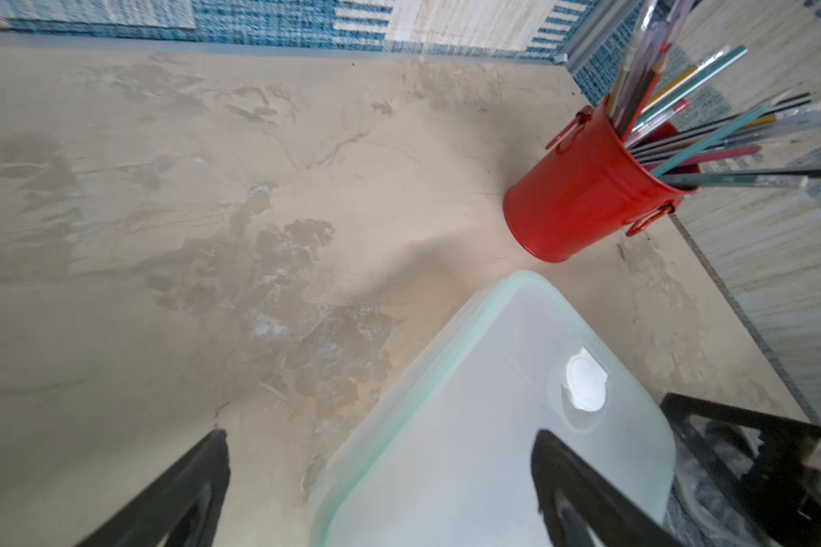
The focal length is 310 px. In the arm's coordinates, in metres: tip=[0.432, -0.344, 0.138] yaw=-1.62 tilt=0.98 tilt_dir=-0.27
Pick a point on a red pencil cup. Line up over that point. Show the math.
Red pencil cup: pixel (588, 192)
Where the gripper would land: (326, 441)
Offset right in the picture ≈ 0.189 m
Offset up in the picture ≈ 0.166 m
Picture right, in the arm's axes = (cos(yaw), sin(yaw)) = (cos(-1.62), sin(-1.62)) = (-0.049, -0.999)
Picture up, in the arm's axes = (-sin(yaw), cos(yaw)) = (0.999, -0.049)
Move = offset right × picture right + offset up × picture up = 0.189 × (-0.049, -0.999) + 0.166 × (0.999, -0.049) = (0.157, -0.197) m
New position = tip + move = (0.432, -0.344) + (0.157, -0.197) = (0.589, -0.541) m
Distance to move = √(0.157² + (-0.197)²) = 0.252 m
Lined up before moving (within 0.02 m)? 0.252 ≥ 0.02, so no
